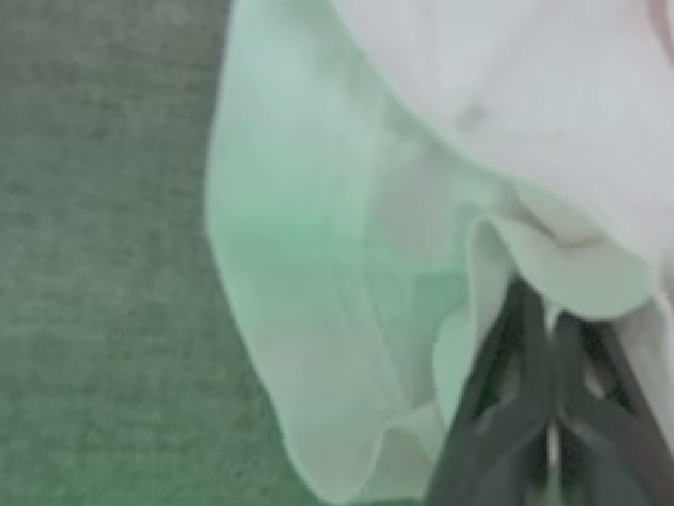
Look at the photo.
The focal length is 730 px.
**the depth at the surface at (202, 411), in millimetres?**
About 95mm.

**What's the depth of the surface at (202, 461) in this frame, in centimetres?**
9.6cm, roughly.

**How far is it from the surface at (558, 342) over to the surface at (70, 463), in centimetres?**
roughly 5.7cm

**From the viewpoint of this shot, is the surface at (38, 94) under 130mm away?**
yes

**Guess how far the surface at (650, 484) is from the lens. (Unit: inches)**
Its depth is about 2.5in.

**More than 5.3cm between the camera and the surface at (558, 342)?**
yes

